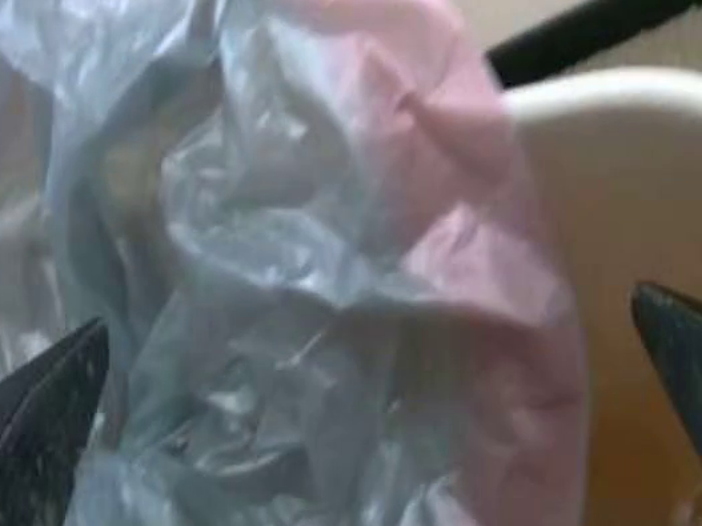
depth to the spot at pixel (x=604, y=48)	74.1 cm
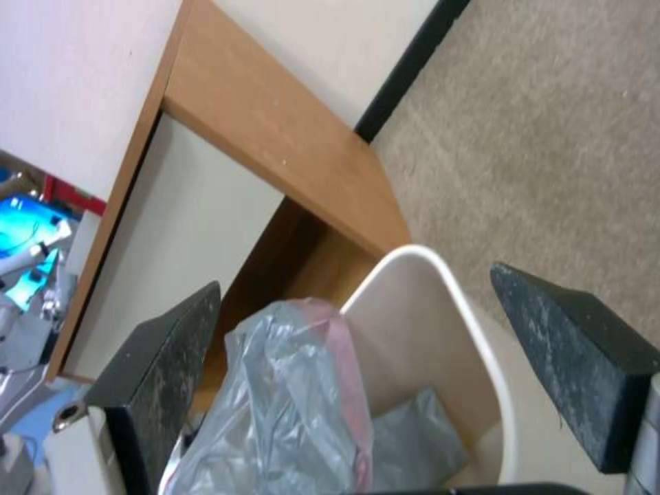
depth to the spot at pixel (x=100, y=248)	37.7 cm
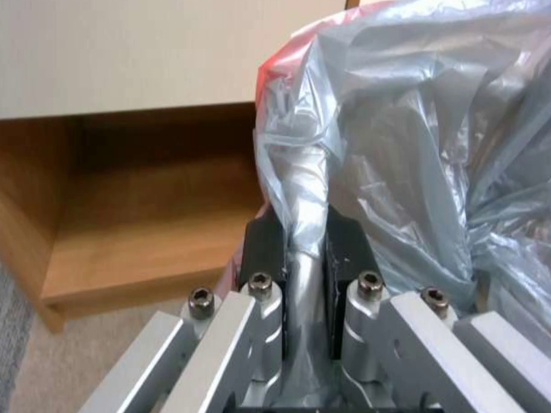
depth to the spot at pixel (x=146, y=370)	7.0 cm
